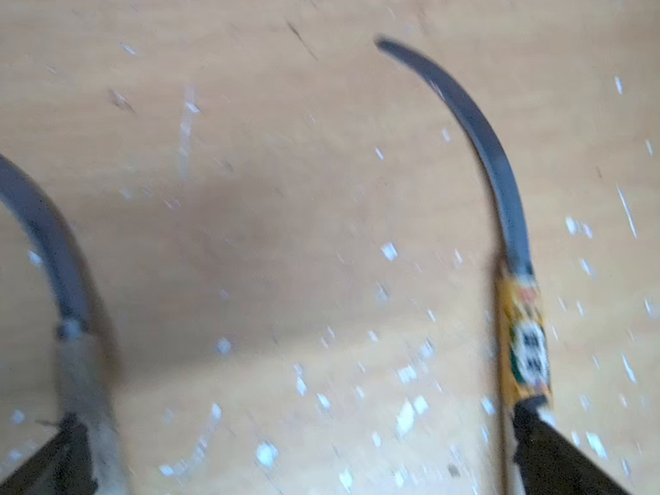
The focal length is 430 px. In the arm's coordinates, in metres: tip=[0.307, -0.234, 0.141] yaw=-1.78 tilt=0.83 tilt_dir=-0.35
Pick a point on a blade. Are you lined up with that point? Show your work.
Blade: at (469, 115)
Spot straight below the gripper: (256, 400)
Offset right in the picture ≈ 0.133 m
Offset up in the picture ≈ 0.159 m
Picture right, in the arm's axes = (cos(yaw), sin(yaw)) = (cos(-1.78), sin(-1.78)) = (-0.208, -0.978)
Picture up, in the arm's axes = (-sin(yaw), cos(yaw)) = (0.978, -0.208)
Move = offset right × picture right + offset up × picture up = 0.133 × (-0.208, -0.978) + 0.159 × (0.978, -0.208) = (0.128, -0.163) m
Goal = tip + move = (0.307, -0.234) + (0.128, -0.163) = (0.435, -0.397) m
Distance to move = √(0.128² + (-0.163)²) = 0.207 m
Lined up (within 0.02 m)? 0.207 ≥ 0.02, so no
